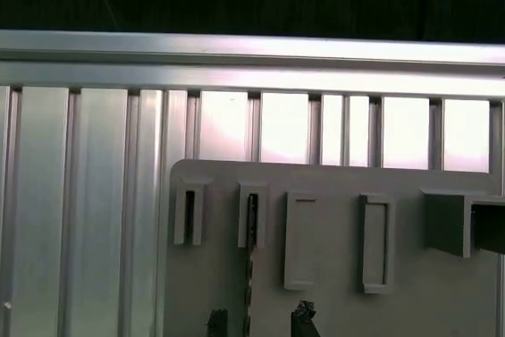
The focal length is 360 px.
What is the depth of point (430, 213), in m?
0.217
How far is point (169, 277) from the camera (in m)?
0.223
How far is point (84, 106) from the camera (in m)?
0.232
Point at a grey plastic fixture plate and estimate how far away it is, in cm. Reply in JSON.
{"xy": [341, 237], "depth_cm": 22.1}
